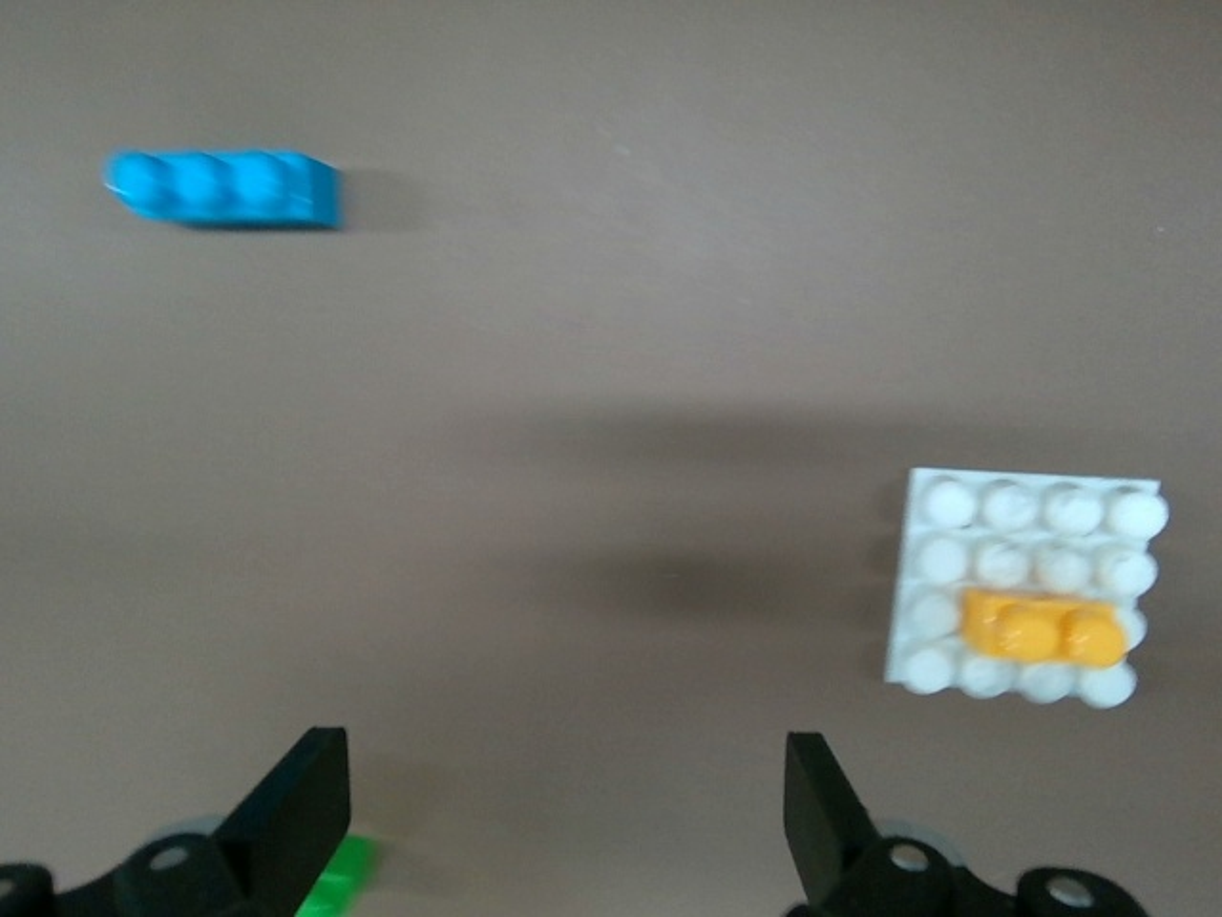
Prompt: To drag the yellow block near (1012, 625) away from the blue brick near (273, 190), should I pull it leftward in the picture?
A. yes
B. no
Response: B.

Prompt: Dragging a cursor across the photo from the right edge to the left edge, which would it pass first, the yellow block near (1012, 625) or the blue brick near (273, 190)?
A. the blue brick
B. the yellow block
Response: B.

